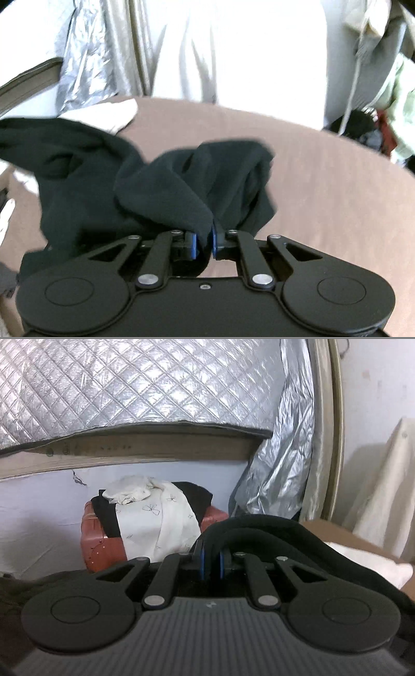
Q1. How far is the brown bed sheet located at (x=324, y=194) from where the picture was taken (cm)? Just the number.
A1. 31.3

Q2. How much distance separates the camera from the point at (x=196, y=84) (cm)? Just the number.
A2. 75.1

Q3. Which is closer: the point at (x=157, y=268), the white-draped chair located at (x=246, y=57)?
A3. point at (x=157, y=268)

Q4. Which would the camera see as farther away: the point at (x=119, y=283) or the point at (x=325, y=177)?
A4. point at (x=325, y=177)

Q5. Report the point-to-point distance between the white-draped chair located at (x=246, y=57) and the brown bed sheet located at (x=324, y=194). (in cm) Just the number.
A5. 58.3

Q6. Which is closer to the camera if you compare the point at (x=255, y=32) and the point at (x=104, y=321)?
A6. point at (x=104, y=321)

